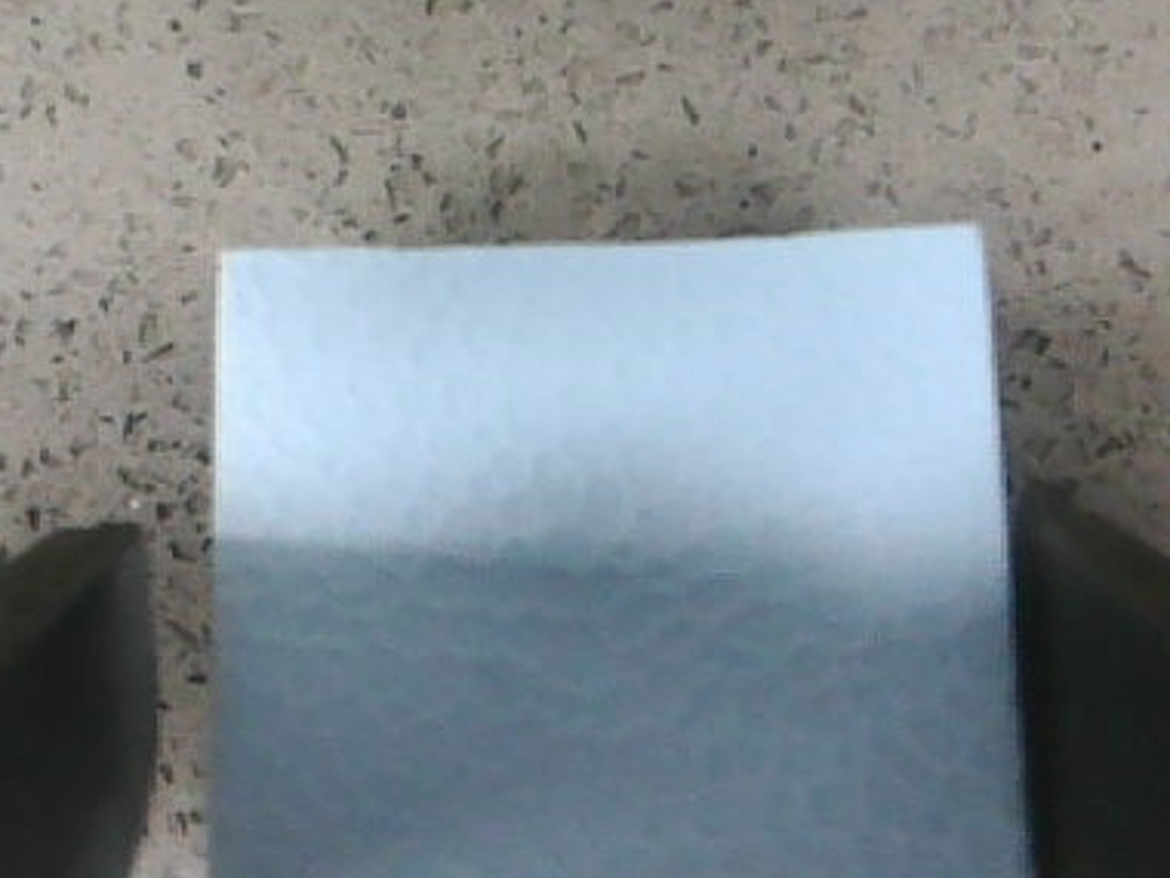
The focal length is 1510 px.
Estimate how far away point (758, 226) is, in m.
0.18
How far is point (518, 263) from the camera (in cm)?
11.6
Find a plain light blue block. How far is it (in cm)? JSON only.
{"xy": [617, 719], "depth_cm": 11.0}
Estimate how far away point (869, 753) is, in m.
0.11
